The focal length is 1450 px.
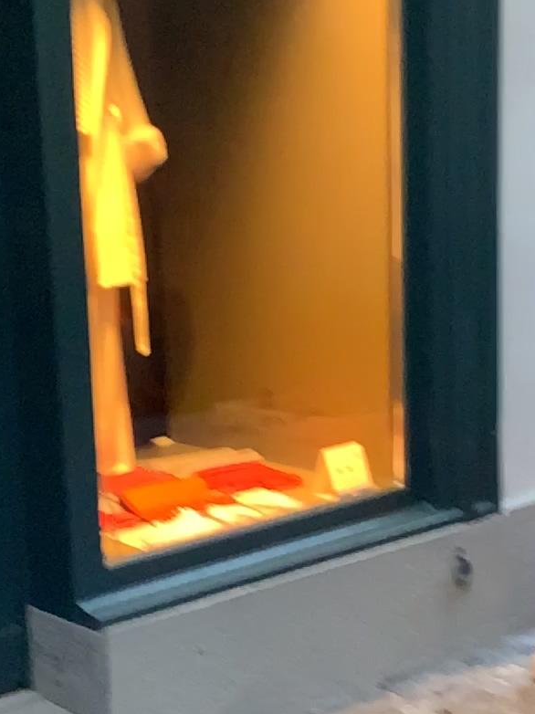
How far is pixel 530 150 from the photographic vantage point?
3657 mm

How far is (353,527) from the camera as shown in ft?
11.2

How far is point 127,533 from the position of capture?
3.21 metres

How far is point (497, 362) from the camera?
361 cm

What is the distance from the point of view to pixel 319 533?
132 inches

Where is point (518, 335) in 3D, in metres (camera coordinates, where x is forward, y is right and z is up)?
(3.68, 0.64, 0.06)

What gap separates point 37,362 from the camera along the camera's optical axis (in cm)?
296

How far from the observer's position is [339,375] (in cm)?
416

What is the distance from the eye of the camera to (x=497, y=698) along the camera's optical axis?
3.44 metres

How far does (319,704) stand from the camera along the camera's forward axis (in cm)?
332
